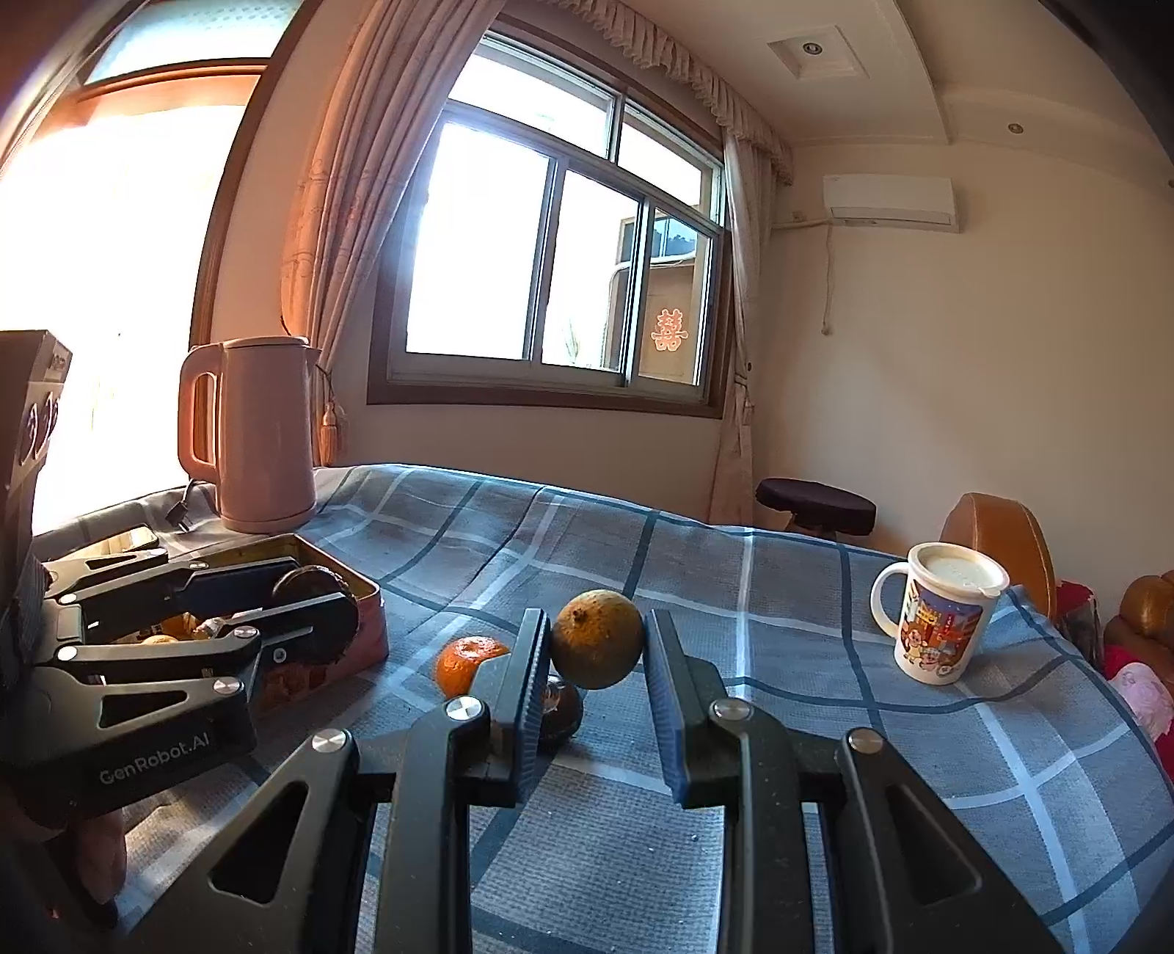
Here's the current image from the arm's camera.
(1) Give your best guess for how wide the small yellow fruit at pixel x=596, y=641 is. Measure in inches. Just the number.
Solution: 0.9
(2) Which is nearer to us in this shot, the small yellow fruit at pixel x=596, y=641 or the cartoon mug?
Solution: small yellow fruit
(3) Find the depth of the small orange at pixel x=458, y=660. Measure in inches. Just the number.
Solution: 9.1
